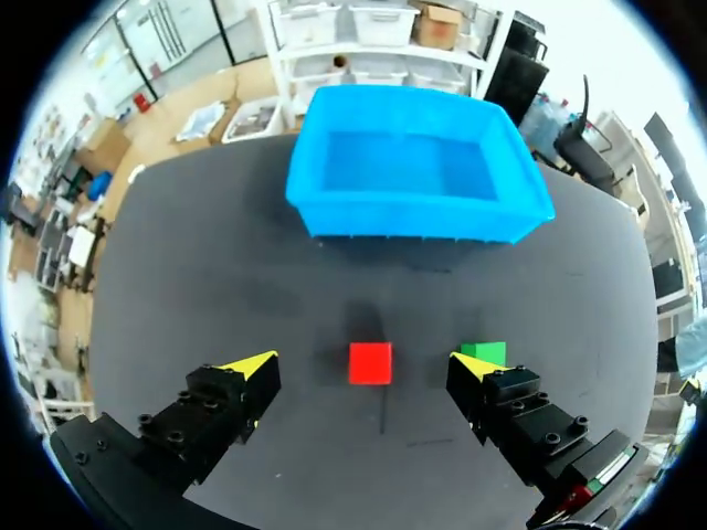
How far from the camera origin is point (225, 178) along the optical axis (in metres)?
0.248

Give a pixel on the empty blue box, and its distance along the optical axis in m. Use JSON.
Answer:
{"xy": [413, 166], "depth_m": 0.247}

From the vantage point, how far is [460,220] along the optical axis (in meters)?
0.181

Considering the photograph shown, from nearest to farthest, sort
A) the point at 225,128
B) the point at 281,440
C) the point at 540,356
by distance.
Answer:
the point at 281,440 → the point at 540,356 → the point at 225,128

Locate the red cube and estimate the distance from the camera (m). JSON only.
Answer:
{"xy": [370, 362], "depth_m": 0.160}

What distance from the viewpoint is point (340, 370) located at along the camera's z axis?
0.185 metres

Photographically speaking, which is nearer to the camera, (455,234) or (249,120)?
(455,234)

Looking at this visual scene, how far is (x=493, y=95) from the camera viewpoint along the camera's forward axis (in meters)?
0.974

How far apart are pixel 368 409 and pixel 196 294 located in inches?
8.10

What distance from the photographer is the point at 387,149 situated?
253mm

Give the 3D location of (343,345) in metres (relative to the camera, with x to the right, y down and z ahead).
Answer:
(-0.018, 0.064, 0.191)

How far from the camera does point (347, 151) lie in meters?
0.251

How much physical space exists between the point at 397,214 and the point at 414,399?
0.156 m

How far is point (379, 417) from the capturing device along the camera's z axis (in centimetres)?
17.1

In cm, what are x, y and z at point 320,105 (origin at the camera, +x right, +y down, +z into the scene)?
(-4.6, -17.7, 20.2)

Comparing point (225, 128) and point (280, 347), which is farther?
point (225, 128)

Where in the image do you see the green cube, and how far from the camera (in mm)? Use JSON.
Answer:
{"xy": [485, 351], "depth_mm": 161}

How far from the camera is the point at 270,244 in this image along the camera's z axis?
21.9cm

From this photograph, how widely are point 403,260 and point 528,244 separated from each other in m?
0.158

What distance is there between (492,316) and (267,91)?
64.10 inches
